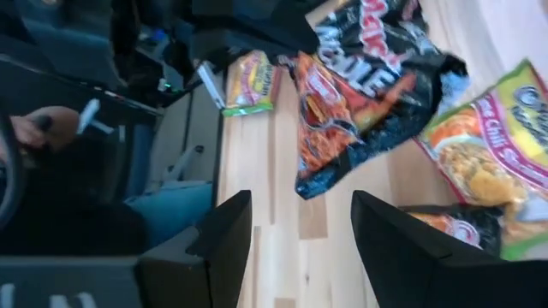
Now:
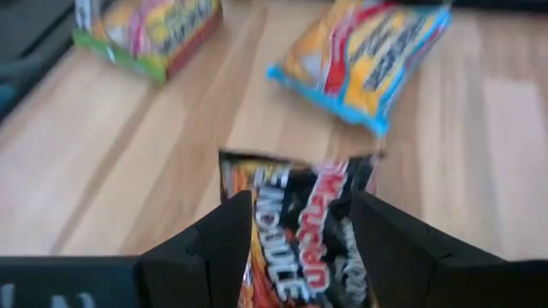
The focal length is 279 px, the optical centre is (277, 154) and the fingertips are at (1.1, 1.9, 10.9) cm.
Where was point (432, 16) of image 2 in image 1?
out of view
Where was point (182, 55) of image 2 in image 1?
[275, 89]
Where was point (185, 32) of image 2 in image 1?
[269, 76]
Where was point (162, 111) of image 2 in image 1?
[281, 124]
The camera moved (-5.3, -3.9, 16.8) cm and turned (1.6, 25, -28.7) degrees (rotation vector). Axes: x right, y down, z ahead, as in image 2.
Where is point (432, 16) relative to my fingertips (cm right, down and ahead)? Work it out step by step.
Same point in image 1: out of view, so can't triangulate
Depth by eye ≈ 25.2 cm
Right of the camera ≈ 14.2 cm
Down from the camera ≈ -12.7 cm
Offset = (right, down, depth) - fingertips = (14.2, -12.7, 25.2) - (1.1, 1.9, 10.9) = (13.1, -14.6, 14.3) cm
Between the fingers? no
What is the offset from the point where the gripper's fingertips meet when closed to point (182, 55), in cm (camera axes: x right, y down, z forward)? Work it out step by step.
Same point in image 1: (275, 89)
Lens distortion: small, but the point shifts too little to triangulate reliably
Depth by eye ≈ 29.4 cm
Right of the camera ≈ -10.1 cm
Down from the camera ≈ -10.6 cm
Offset = (right, down, depth) - fingertips = (-10.1, -10.6, 29.4) - (1.1, 1.9, 10.9) = (-11.2, -12.5, 18.5) cm
Between the fingers? no
